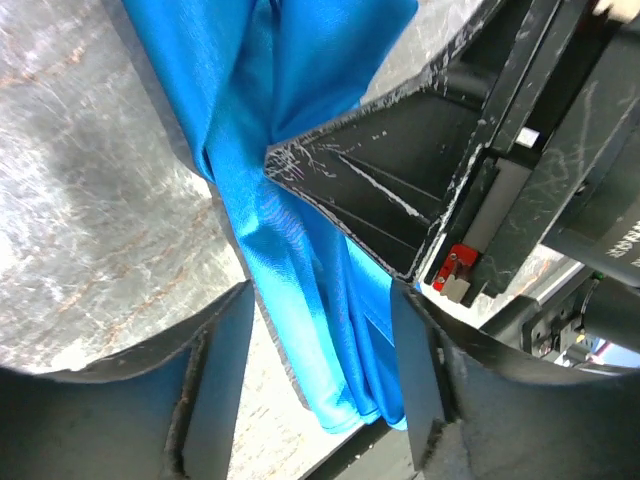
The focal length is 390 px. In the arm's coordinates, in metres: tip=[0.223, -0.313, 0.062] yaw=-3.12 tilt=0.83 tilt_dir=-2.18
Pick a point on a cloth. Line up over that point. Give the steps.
Cloth: at (254, 72)
Going straight down, the gripper lands at: (276, 265)
Error right in the picture ≈ -0.006 m
Error up in the picture ≈ 0.083 m
Picture right, in the arm's axes = (cos(yaw), sin(yaw)) = (cos(-3.12), sin(-3.12)) = (-1.000, -0.022)
Picture up, in the arm's axes = (-sin(yaw), cos(yaw)) = (0.022, -1.000)
Move = error right × picture right + error up × picture up = -0.006 × (-1.000, -0.022) + 0.083 × (0.022, -1.000) = (0.008, -0.083) m
Goal = tip + move = (0.223, -0.313) + (0.008, -0.083) = (0.231, -0.396) m
Distance to move = √(0.008² + (-0.083)²) = 0.083 m
Lined up already (within 0.02 m)? 0.083 ≥ 0.02, so no
